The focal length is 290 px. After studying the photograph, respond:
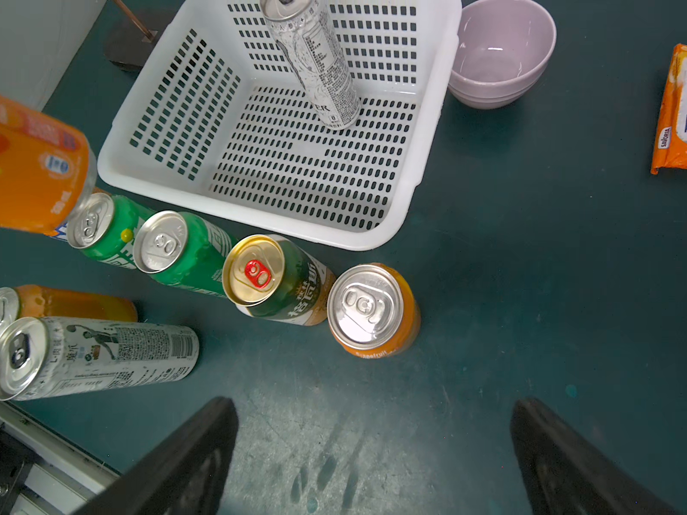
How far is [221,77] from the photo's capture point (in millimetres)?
422

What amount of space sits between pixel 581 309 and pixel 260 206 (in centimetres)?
37.9

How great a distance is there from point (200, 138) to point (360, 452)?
0.423m

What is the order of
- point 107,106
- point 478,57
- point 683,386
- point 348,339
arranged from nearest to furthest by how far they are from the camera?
point 348,339, point 683,386, point 478,57, point 107,106

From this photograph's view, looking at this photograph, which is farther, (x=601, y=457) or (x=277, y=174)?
(x=277, y=174)

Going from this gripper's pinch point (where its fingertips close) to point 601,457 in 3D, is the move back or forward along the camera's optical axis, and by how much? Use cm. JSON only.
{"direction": "back", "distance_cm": 3.0}

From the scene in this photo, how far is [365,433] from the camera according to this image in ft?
0.942

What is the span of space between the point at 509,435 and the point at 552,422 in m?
0.226

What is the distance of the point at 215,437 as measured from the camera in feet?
0.292

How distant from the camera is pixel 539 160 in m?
0.309

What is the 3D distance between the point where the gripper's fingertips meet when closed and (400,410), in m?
0.214

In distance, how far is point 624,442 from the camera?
0.744 ft

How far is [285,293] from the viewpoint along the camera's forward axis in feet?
0.769

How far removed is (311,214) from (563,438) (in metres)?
0.330

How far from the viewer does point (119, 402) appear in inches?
14.86

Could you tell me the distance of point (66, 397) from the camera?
401mm

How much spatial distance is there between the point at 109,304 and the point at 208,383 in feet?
0.490

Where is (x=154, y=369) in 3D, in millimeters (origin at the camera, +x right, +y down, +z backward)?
(-188, 105, -310)

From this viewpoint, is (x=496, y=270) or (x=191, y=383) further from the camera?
(x=191, y=383)

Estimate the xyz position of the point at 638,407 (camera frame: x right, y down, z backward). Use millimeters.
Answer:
(254, 120, -230)

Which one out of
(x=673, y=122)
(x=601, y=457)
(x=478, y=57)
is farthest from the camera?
(x=478, y=57)

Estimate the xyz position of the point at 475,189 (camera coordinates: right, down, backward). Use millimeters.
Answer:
(154, -74, -321)

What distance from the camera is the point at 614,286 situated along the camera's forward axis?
25.7 centimetres

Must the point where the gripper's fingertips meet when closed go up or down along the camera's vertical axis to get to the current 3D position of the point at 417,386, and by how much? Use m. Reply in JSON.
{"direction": "down", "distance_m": 0.071}

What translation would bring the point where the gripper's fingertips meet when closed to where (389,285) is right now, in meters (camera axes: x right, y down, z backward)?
(0.024, -0.031, -0.105)

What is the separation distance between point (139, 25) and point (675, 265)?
816 mm

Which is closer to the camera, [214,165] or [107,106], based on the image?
[214,165]
